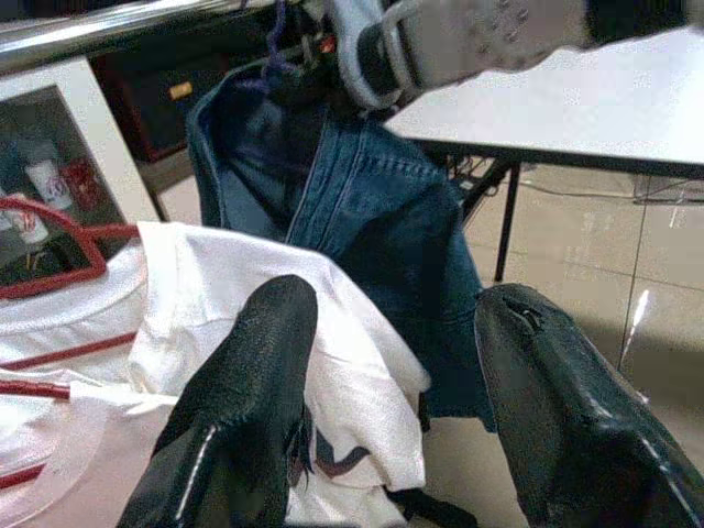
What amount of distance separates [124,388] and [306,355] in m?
0.259

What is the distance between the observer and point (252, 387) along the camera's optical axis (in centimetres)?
6.5

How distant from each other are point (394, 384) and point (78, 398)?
23.9 centimetres

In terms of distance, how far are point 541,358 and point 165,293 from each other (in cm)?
26.3

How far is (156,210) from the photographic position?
890mm

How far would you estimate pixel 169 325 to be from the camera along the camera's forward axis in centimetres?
29.6

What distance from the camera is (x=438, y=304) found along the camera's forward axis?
0.432 m

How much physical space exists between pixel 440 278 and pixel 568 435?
357 mm

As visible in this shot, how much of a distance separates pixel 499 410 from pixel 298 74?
32.6cm

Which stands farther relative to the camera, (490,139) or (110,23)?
(490,139)

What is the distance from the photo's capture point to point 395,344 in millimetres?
377

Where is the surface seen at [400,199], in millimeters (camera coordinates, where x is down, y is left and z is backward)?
(-53, -38, -373)

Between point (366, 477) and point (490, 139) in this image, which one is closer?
point (366, 477)

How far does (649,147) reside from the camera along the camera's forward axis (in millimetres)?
440

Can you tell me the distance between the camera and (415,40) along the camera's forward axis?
11.07 inches

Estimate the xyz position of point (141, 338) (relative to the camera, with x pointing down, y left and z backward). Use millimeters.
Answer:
(50, 142, -295)

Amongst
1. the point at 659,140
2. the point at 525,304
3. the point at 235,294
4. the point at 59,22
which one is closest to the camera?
the point at 525,304

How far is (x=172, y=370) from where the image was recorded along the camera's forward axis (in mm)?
307

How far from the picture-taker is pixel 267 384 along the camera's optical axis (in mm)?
68

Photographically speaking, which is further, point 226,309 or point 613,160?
point 613,160

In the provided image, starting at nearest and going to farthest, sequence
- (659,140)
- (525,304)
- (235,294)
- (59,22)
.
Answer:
(525,304) < (59,22) < (235,294) < (659,140)

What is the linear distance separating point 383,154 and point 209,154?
0.162m

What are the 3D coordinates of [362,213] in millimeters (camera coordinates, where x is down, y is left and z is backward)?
(-41, -6, -371)
